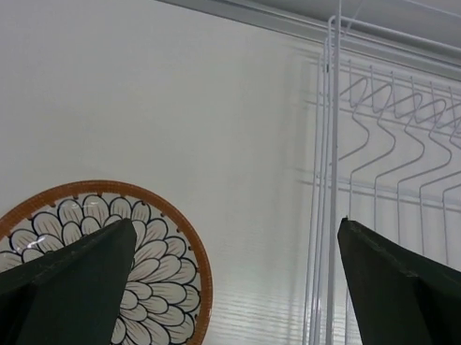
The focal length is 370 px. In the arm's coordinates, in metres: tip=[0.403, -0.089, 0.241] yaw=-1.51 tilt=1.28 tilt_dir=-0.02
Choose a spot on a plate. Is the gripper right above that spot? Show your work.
Plate: at (163, 319)
Where the gripper would land: (188, 291)
Error right in the picture ≈ -0.020 m
Error up in the picture ≈ -0.024 m
Picture right, in the arm's axes = (cos(yaw), sin(yaw)) = (cos(-1.51), sin(-1.51)) = (0.061, -0.998)
Picture up, in the arm's axes = (-sin(yaw), cos(yaw)) = (0.998, 0.061)
Move = error right × picture right + error up × picture up = -0.020 × (0.061, -0.998) + (-0.024) × (0.998, 0.061) = (-0.025, 0.018) m
Target = tip + move = (0.403, -0.089) + (-0.025, 0.018) = (0.378, -0.071) m
Length of the move = √((-0.025)² + 0.018²) = 0.031 m
Lined up (within 0.02 m)? 0.031 ≥ 0.02, so no
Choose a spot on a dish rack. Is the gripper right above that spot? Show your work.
Dish rack: at (433, 160)
Where the gripper would land: (188, 291)
Error right in the picture ≈ 0.310 m
Error up in the picture ≈ 0.172 m
Picture right, in the arm's axes = (cos(yaw), sin(yaw)) = (cos(-1.51), sin(-1.51)) = (0.061, -0.998)
Picture up, in the arm's axes = (-sin(yaw), cos(yaw)) = (0.998, 0.061)
Move = error right × picture right + error up × picture up = 0.310 × (0.061, -0.998) + 0.172 × (0.998, 0.061) = (0.191, -0.299) m
Target = tip + move = (0.403, -0.089) + (0.191, -0.299) = (0.594, -0.388) m
Length of the move = √(0.191² + (-0.299)²) = 0.355 m
Lined up (within 0.02 m)? 0.355 ≥ 0.02, so no
